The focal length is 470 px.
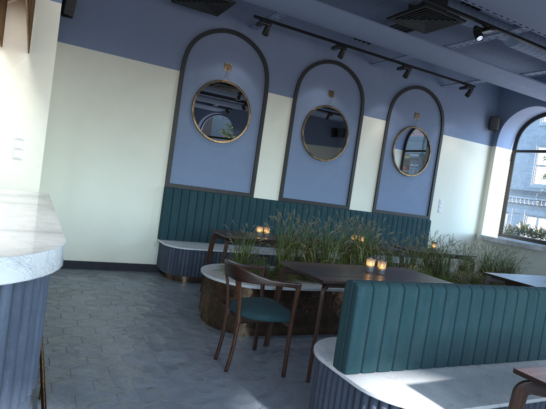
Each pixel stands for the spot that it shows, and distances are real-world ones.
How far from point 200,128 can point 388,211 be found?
3.55m

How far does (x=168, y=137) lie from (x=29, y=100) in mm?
2278

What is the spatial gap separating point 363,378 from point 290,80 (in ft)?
17.1

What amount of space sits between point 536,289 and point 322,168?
173 inches

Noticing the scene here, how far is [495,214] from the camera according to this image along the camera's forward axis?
911 centimetres

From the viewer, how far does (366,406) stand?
2402 millimetres

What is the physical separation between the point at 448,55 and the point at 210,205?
3771 millimetres

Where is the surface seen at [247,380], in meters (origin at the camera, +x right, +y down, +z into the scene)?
(-0.18, 1.25, 3.34)

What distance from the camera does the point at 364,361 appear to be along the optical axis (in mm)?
2569

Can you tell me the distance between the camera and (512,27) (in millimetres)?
5819

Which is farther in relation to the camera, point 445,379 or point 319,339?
point 319,339

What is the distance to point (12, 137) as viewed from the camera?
13.2 ft

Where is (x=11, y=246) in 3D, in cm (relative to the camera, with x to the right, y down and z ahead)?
(-81, 13, 147)

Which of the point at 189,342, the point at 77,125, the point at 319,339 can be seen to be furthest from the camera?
the point at 77,125

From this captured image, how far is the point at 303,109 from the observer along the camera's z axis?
708cm

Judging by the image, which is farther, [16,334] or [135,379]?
[135,379]

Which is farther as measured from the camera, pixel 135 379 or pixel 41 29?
pixel 41 29

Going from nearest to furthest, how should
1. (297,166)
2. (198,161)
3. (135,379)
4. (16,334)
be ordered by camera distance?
1. (16,334)
2. (135,379)
3. (198,161)
4. (297,166)

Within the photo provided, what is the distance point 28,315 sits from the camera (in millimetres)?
1700

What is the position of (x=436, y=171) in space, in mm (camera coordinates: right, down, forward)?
(2903, -592, 8399)

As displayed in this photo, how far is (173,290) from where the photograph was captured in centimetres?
550

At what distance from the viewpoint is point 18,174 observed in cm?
407

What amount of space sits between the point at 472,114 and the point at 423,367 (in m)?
7.02
